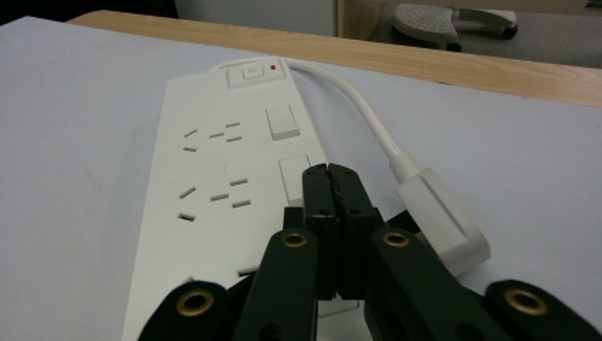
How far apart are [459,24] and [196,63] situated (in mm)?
1769

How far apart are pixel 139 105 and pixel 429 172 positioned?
0.22 m

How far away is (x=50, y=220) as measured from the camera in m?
0.17

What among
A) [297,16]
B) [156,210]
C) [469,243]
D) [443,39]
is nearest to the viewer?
[469,243]

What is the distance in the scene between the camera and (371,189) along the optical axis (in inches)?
6.29

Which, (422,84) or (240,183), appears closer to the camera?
(240,183)

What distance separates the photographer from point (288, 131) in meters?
0.16

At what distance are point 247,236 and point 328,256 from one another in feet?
0.17

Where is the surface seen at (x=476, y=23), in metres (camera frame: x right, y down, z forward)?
(0.937, -0.782, 1.632)

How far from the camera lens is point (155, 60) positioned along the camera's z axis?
0.30 m

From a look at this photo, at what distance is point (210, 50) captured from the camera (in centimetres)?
29.8

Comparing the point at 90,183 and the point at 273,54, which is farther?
the point at 273,54

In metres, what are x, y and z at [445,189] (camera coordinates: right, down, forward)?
(0.052, 0.007, 0.111)

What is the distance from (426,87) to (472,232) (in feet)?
0.49

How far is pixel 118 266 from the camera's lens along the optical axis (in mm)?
142

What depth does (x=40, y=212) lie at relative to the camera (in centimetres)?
17.0

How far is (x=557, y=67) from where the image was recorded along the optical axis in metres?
0.26

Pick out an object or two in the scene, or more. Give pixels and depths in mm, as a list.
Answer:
- white angled plug [443, 219]: 106 mm
